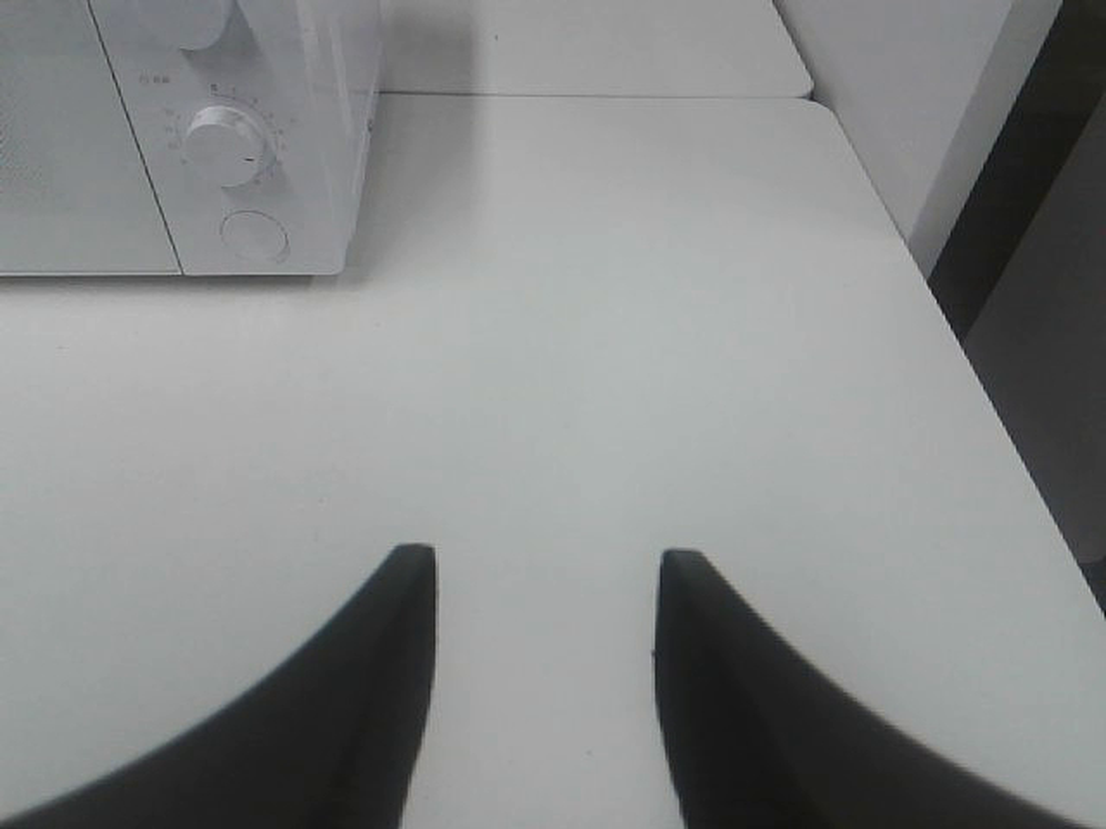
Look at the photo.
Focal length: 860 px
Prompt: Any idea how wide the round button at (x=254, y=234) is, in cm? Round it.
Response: 4

